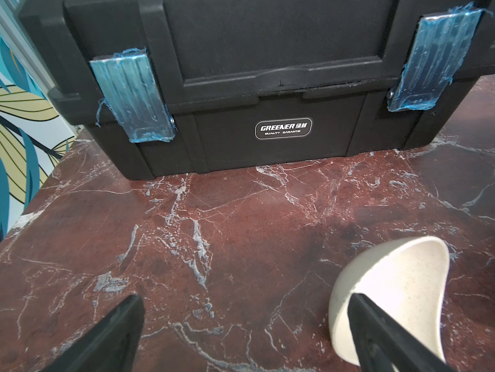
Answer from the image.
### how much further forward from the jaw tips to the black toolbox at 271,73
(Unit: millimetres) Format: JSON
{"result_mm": 137}

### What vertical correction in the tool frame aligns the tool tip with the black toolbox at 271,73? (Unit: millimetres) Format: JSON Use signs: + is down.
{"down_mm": -83}

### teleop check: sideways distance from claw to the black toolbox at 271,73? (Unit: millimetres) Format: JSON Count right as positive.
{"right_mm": 22}

